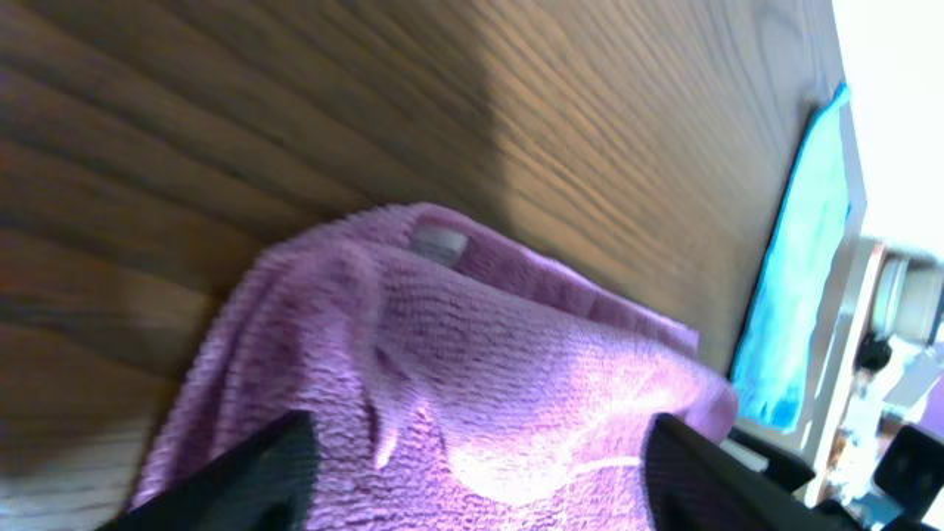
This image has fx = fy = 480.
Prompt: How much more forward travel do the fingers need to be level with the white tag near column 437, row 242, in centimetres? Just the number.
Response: 5.5

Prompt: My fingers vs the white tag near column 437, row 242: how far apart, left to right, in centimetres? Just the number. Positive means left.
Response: +1.0

